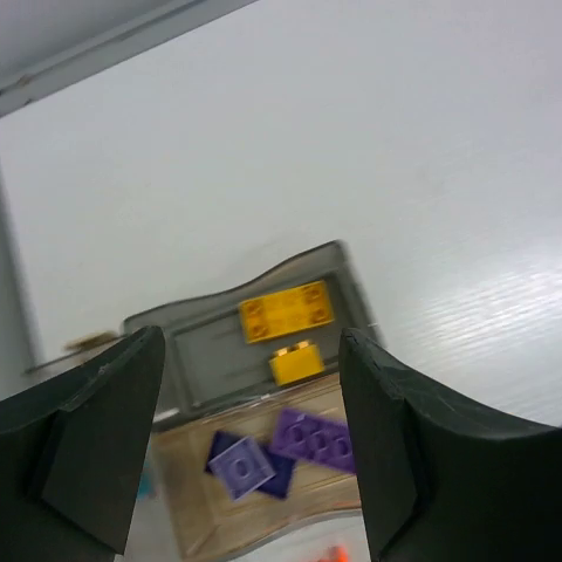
Looking at this image, if the gripper moves 0.2 meters forward, will the fingertips travel beyond the yellow plate at (290, 310)? Return a boolean.
true

In this view, is the purple brick at (312, 438) located to the right of the fingertips? Return a boolean.
true

gripper needs to line up with the yellow plate at (290, 310). which way should it move sideways, left or right?
right

